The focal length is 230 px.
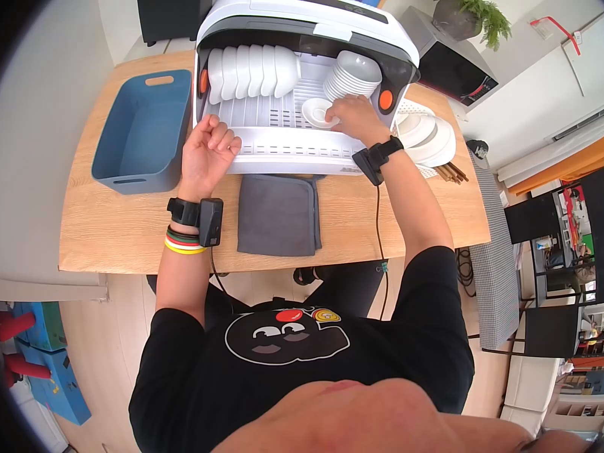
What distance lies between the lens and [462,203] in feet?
1.872

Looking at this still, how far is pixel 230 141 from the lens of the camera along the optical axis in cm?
31.7

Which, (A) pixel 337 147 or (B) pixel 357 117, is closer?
(B) pixel 357 117

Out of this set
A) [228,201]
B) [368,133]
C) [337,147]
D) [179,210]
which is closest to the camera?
[179,210]

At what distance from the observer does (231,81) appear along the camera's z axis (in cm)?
34.3

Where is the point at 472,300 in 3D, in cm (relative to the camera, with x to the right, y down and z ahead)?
(150.0, 68.0, 157.9)

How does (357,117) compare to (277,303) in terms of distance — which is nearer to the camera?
(357,117)

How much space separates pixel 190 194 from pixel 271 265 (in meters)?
0.188

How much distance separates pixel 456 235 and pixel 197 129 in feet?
2.096

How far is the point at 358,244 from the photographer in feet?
1.486

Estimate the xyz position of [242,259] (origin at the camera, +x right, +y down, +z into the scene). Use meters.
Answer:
(-0.105, 0.057, 0.394)

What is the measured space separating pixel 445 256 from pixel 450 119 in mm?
665

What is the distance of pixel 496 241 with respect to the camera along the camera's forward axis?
112.1cm

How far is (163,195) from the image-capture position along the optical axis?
383 mm

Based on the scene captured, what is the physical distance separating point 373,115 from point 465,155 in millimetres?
535

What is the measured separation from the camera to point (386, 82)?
0.397 m

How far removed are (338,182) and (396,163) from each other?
0.168 meters

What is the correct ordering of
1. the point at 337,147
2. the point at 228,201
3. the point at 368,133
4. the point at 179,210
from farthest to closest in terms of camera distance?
the point at 337,147 → the point at 228,201 → the point at 368,133 → the point at 179,210

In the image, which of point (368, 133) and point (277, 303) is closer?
point (368, 133)

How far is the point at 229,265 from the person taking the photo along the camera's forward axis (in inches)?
15.24

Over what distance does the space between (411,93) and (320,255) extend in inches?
26.98

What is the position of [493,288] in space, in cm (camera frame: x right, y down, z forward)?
(123.8, 41.4, 108.7)

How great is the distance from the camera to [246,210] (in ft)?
1.325
